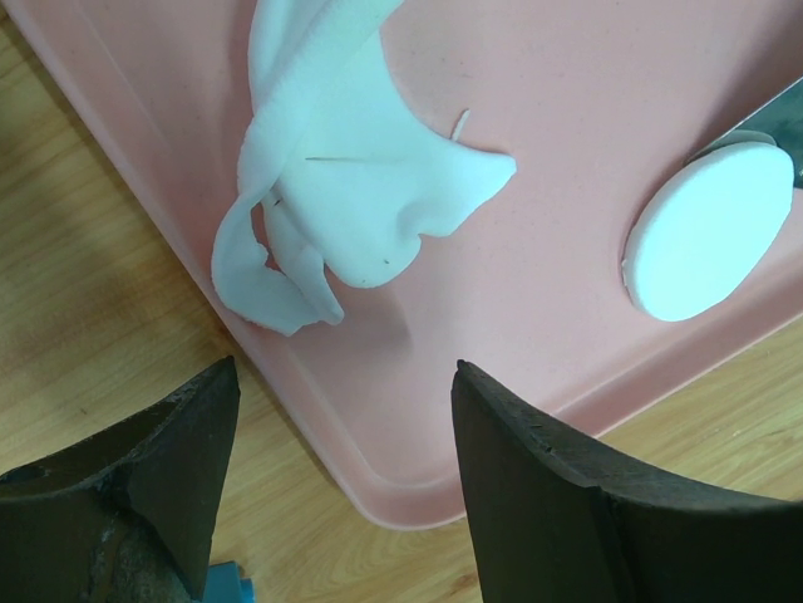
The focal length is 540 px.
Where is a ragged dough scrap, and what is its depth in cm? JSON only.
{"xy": [364, 182], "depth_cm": 12.8}
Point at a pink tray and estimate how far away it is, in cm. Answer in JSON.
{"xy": [600, 84], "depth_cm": 14.4}
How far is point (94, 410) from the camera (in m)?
0.14
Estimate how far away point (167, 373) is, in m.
0.15
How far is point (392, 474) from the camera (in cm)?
19.1
